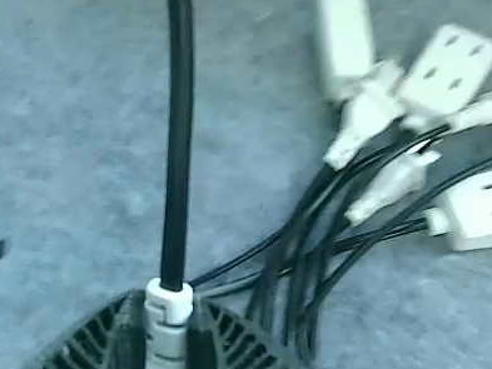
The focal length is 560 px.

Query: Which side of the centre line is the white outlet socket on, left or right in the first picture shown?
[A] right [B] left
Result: [A]
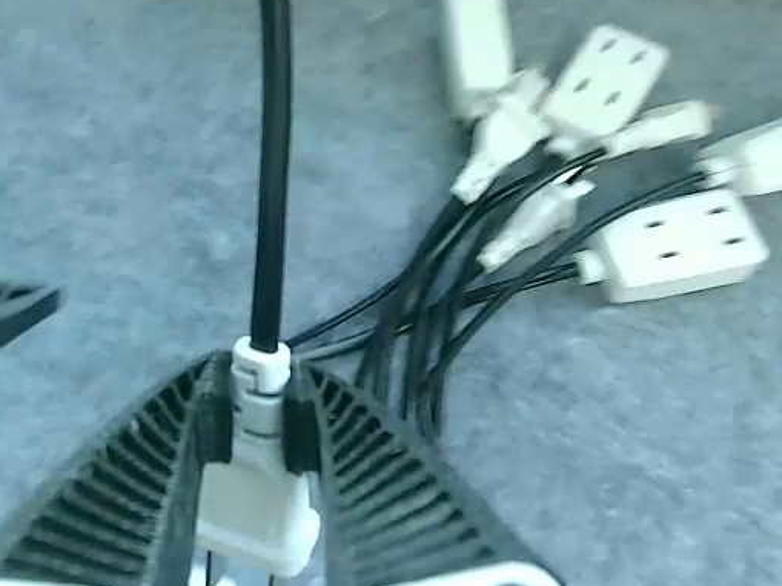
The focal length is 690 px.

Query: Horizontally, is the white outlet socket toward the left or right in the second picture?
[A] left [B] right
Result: [B]
